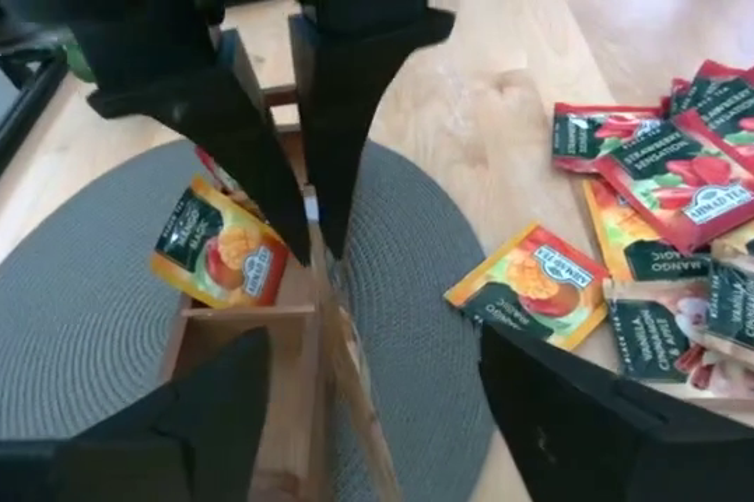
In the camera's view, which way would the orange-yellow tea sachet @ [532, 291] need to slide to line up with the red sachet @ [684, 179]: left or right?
Right.
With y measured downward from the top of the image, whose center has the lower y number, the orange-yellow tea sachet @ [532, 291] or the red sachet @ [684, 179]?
The red sachet.
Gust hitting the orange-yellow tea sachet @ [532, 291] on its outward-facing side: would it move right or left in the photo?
Left.
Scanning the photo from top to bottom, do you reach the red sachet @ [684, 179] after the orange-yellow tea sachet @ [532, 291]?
No.
